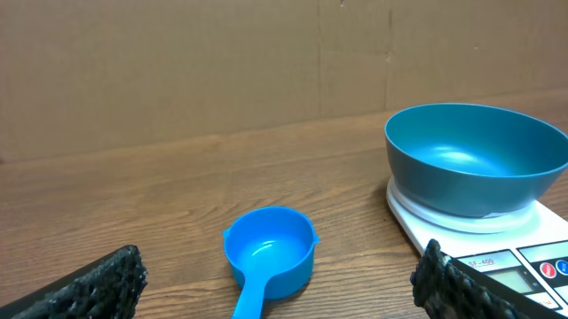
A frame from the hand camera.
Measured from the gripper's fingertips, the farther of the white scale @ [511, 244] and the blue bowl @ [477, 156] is the blue bowl.
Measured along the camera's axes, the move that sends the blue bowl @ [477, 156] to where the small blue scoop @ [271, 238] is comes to 255mm left, 91mm down and 39mm back.
